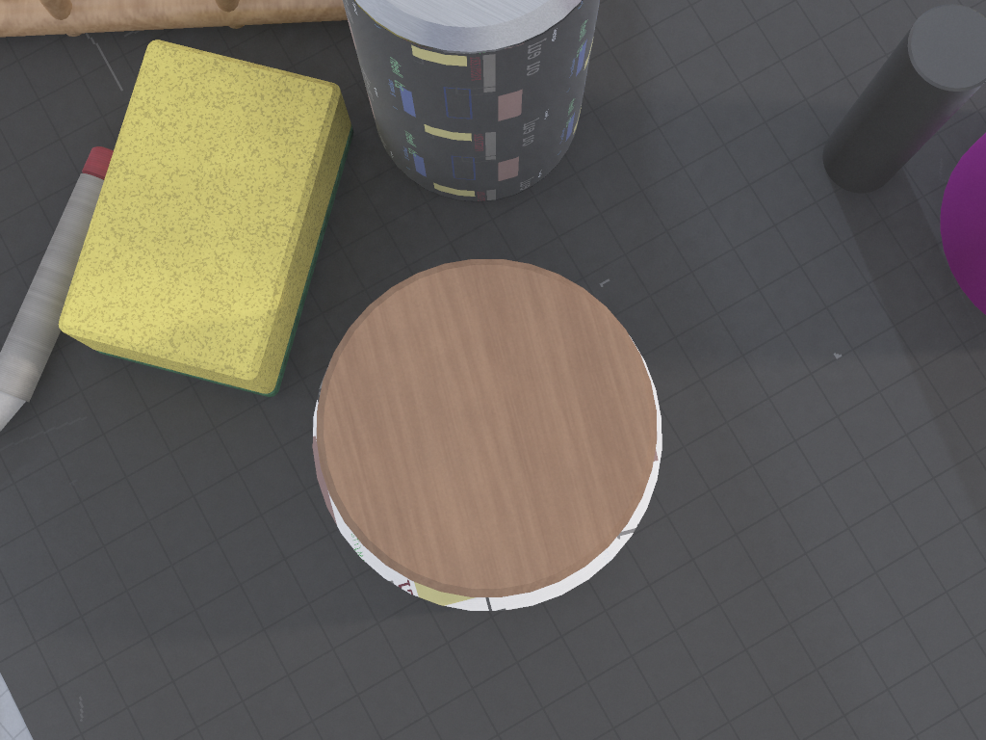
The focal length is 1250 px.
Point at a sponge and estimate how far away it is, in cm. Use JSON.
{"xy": [210, 219], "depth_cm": 36.0}
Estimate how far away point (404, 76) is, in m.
0.306
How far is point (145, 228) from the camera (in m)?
0.360
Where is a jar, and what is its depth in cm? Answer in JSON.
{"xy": [486, 435], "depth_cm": 29.2}
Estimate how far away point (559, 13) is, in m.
0.283
